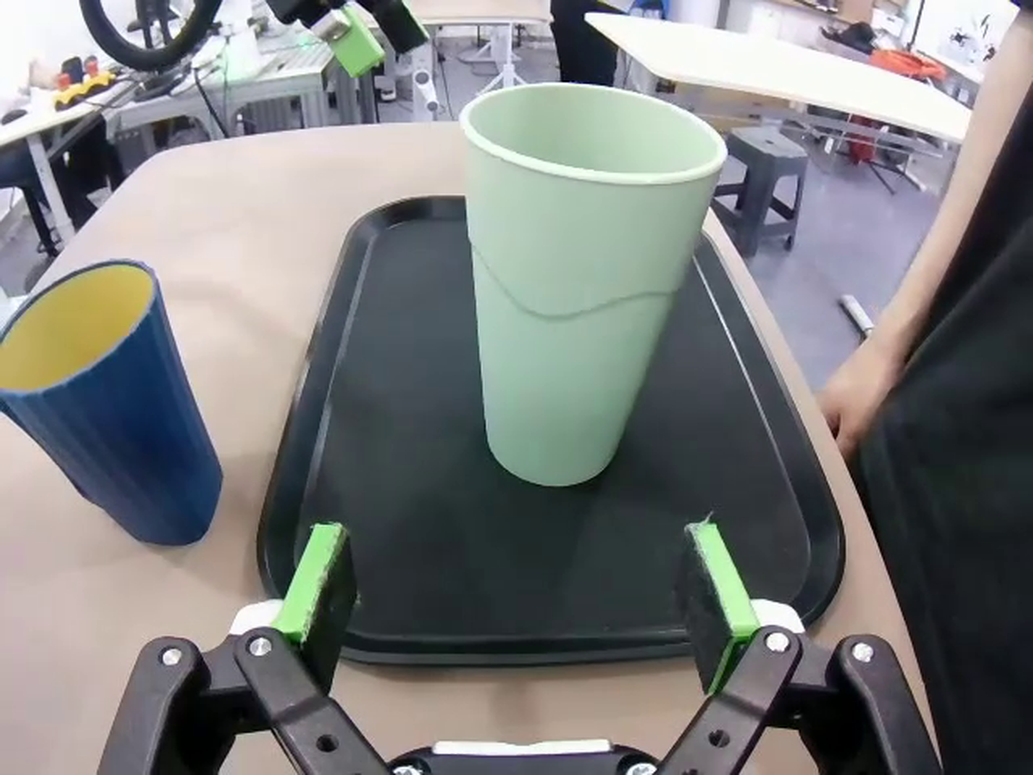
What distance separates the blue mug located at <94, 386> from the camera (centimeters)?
15.7 centimeters

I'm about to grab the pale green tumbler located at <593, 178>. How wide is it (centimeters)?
7.3 centimeters

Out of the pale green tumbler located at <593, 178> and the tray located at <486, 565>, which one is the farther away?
The tray

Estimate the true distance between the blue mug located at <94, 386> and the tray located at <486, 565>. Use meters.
0.169 meters

